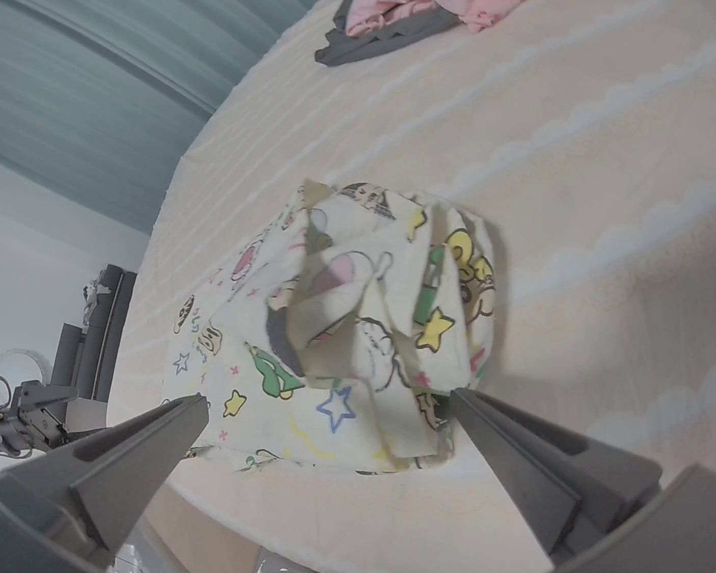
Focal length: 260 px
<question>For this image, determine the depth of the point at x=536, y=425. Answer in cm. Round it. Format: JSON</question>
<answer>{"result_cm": 6}</answer>
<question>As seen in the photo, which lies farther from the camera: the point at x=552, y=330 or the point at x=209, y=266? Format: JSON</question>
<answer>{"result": "point at x=209, y=266"}</answer>
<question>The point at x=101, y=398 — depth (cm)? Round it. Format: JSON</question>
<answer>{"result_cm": 140}</answer>
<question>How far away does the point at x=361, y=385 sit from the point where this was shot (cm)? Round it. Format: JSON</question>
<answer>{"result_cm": 12}</answer>
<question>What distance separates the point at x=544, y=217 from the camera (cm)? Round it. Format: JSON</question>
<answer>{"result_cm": 12}</answer>
